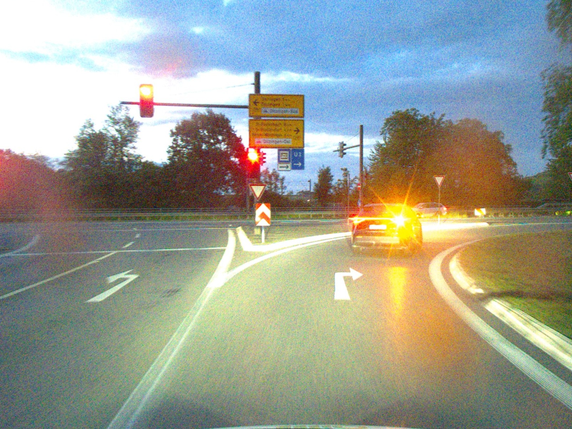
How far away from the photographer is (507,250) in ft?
62.1

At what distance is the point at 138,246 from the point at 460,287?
1420 centimetres

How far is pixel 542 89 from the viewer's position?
16.7 metres

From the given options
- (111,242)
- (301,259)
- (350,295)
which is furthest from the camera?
(111,242)

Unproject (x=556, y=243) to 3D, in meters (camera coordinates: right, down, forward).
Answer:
(11.04, 1.12, 23.46)

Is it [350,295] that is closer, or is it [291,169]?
[350,295]

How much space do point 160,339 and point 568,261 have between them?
14.1 m

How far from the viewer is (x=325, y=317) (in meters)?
8.28

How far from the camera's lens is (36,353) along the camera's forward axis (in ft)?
20.7

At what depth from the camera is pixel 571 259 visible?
17.4m

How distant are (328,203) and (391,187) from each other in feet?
27.4

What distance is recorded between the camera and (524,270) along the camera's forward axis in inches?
557

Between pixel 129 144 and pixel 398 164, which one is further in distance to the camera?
pixel 398 164

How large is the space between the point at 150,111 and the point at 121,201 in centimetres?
3779

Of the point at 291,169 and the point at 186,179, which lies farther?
the point at 186,179

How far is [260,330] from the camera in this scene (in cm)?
731

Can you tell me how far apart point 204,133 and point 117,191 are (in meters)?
12.7

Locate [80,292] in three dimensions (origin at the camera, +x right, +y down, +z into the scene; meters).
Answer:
(-3.88, 1.41, 10.91)

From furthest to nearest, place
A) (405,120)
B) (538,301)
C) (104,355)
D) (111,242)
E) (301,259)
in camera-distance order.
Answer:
(405,120), (111,242), (301,259), (538,301), (104,355)

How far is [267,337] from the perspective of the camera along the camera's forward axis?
695 centimetres

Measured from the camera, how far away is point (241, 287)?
1097 cm

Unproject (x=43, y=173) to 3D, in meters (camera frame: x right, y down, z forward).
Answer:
(-25.22, -4.11, 60.20)

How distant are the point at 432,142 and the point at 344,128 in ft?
154
